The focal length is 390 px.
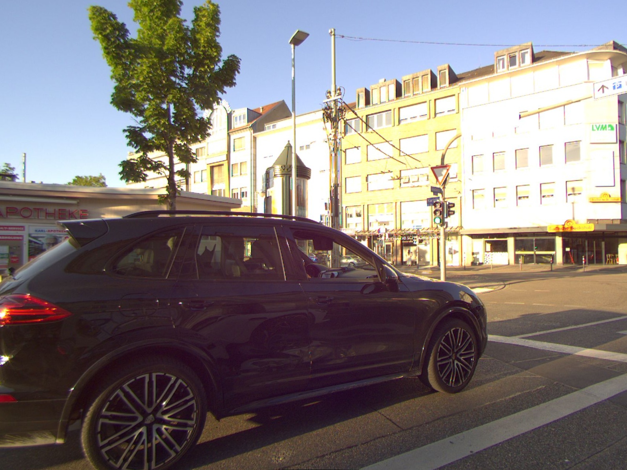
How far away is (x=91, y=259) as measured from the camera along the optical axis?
2396mm

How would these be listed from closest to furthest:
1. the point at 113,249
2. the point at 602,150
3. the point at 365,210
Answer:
the point at 113,249 → the point at 602,150 → the point at 365,210

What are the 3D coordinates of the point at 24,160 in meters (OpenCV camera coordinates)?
(-27.80, -6.89, 37.31)

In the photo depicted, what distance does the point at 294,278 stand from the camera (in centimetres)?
347

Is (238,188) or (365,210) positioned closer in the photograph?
(365,210)

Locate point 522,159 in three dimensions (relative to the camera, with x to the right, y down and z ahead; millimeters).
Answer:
(21058, -7266, 38854)

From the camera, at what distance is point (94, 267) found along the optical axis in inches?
95.8

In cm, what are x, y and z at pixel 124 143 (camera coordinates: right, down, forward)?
(-438, -204, 897)

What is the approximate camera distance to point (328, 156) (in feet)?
55.6

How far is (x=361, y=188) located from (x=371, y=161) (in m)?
3.07

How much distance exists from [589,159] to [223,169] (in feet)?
136

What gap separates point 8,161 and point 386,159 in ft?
119

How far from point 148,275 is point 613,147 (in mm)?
37969

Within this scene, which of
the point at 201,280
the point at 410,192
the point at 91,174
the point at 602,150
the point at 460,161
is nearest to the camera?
the point at 201,280

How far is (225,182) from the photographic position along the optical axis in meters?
53.6

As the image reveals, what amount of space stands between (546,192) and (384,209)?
14.7 m

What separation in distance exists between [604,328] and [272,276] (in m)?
6.71

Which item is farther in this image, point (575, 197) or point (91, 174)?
point (91, 174)

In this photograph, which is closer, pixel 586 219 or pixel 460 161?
pixel 586 219

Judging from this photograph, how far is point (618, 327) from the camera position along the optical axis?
22.4 feet

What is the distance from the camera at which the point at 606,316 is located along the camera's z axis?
25.3 ft

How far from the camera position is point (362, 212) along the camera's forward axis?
4208 centimetres

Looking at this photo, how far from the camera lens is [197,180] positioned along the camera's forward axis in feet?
189
